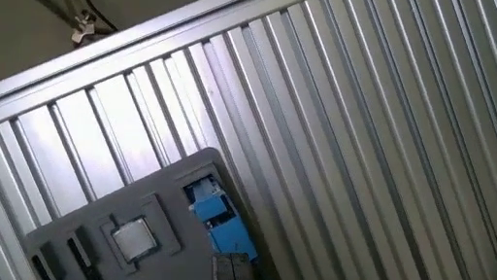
Input: How wide does the hand have to open to take the small square silver chip at [135, 239]?
Output: 3.4cm
